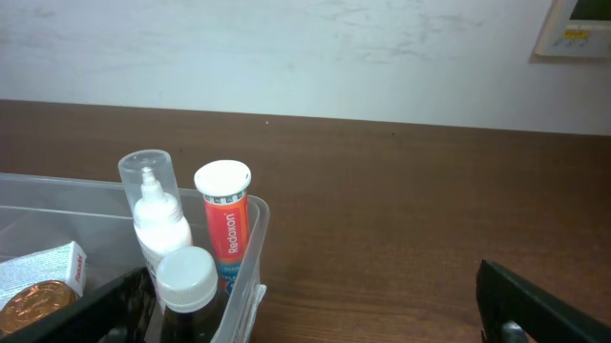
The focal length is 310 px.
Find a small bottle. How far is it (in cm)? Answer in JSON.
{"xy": [162, 228], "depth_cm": 19.3}
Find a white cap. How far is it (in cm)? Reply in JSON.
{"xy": [187, 277], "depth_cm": 15.7}
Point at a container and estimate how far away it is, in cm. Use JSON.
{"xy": [58, 211], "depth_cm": 26.5}
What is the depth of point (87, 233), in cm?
27.7
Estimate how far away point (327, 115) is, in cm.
62.8
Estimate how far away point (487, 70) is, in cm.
55.8
